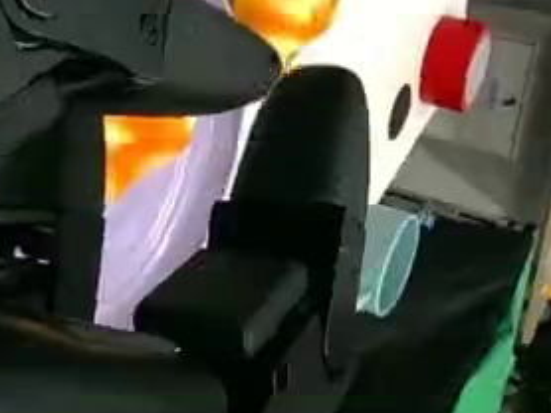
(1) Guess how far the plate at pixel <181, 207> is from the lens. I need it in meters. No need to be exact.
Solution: 0.43m or so.
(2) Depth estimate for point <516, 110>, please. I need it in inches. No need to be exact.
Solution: About 89in from the camera.
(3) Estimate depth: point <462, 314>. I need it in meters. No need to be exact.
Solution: The camera is 1.12m from point <462, 314>.
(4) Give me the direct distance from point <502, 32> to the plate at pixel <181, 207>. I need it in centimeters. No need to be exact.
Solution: Close to 192cm.
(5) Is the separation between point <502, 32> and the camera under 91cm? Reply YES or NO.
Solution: NO
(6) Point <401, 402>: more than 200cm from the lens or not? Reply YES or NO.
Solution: NO
